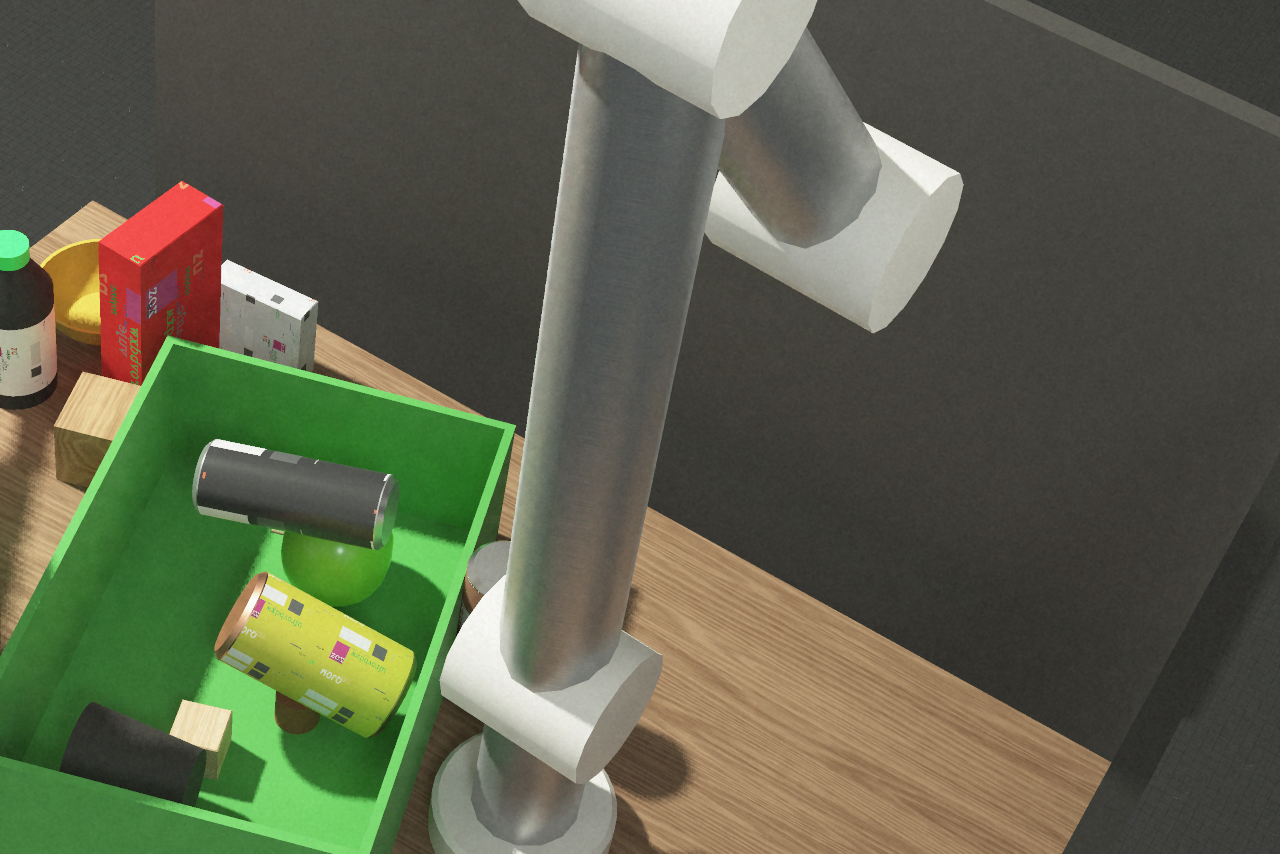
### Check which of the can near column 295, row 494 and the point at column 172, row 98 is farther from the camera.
the point at column 172, row 98

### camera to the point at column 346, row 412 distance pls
1.61 metres

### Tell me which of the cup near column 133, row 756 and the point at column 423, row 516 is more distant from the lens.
the point at column 423, row 516

